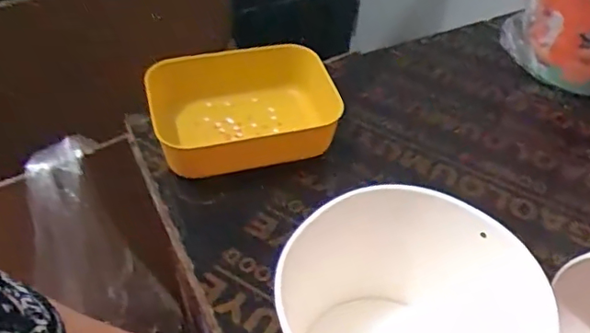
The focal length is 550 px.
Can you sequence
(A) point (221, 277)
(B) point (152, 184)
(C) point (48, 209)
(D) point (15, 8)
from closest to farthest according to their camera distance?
(A) point (221, 277) < (B) point (152, 184) < (D) point (15, 8) < (C) point (48, 209)

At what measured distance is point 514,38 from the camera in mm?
747

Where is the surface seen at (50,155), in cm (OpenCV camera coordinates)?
(-32.6, -1.4, 73.1)

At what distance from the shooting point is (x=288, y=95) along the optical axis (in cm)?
65.7

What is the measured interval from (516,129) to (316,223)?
345mm

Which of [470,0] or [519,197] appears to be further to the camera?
[470,0]

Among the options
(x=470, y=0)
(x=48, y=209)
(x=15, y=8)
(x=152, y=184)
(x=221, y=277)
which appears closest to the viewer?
(x=221, y=277)

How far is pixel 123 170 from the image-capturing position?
775 millimetres

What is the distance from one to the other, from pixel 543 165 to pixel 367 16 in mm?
906

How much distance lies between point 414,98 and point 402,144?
8.1 cm

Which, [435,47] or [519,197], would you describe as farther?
[435,47]

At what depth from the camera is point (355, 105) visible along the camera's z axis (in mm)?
677

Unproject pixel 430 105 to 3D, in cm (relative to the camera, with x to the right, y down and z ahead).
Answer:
(16.5, -7.4, 66.9)

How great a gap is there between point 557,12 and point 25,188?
70.1 centimetres

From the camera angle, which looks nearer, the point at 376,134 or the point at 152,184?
the point at 152,184

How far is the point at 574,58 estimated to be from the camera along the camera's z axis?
0.678 meters

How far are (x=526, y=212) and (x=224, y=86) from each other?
36.0 centimetres

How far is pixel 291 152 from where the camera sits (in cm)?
56.4

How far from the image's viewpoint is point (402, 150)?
0.619 m

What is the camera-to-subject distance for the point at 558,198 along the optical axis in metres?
0.565

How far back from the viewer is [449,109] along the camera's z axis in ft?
2.188

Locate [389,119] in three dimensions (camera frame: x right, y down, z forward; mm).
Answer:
(114, -57, 664)

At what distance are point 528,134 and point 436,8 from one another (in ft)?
2.861
